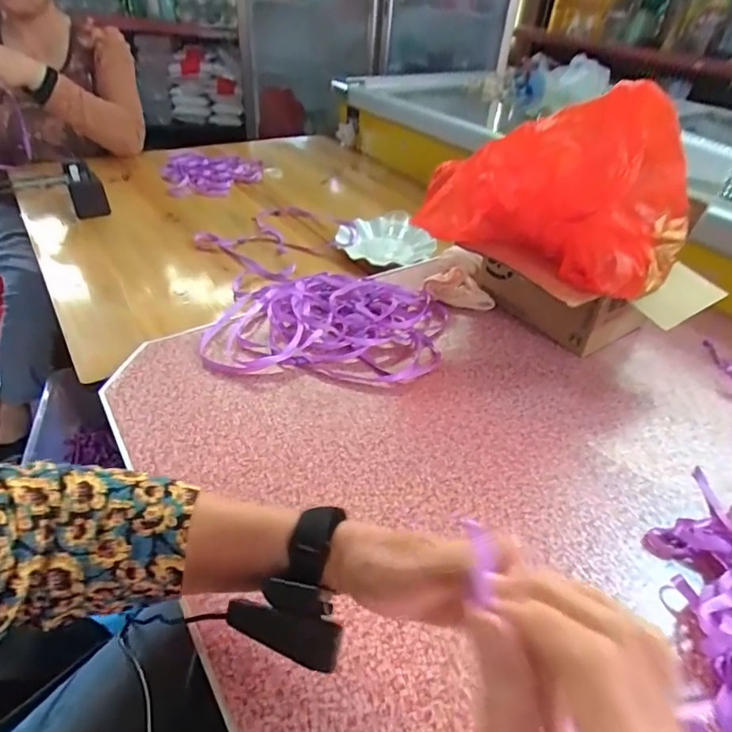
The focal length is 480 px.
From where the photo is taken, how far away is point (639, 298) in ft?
1.827

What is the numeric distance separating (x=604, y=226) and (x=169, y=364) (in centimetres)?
52.3

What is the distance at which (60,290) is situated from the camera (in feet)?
3.913

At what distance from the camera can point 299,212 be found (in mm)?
992

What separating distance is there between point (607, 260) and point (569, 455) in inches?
8.68

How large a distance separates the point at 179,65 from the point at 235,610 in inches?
90.85

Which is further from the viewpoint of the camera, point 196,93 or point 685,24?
point 196,93

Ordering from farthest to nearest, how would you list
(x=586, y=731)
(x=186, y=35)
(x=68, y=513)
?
(x=186, y=35) > (x=68, y=513) > (x=586, y=731)

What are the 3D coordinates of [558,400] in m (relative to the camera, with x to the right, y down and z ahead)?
(0.226, 0.041, 0.566)

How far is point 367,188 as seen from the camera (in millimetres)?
1257

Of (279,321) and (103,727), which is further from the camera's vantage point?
(279,321)

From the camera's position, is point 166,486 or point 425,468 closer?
point 166,486

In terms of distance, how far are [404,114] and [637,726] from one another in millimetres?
1419

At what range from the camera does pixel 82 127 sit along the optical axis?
3.798ft

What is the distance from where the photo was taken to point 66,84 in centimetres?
103.5

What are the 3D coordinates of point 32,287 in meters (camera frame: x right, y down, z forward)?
(-0.846, -0.198, 1.218)

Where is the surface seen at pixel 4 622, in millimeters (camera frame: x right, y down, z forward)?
(-210, 149, 279)

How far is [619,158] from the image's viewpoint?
18.74 inches

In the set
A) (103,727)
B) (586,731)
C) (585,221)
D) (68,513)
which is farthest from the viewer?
(585,221)

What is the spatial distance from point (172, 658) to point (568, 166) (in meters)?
0.645

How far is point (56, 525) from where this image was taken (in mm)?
298

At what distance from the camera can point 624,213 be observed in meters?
0.516

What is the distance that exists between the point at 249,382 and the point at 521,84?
1217 millimetres
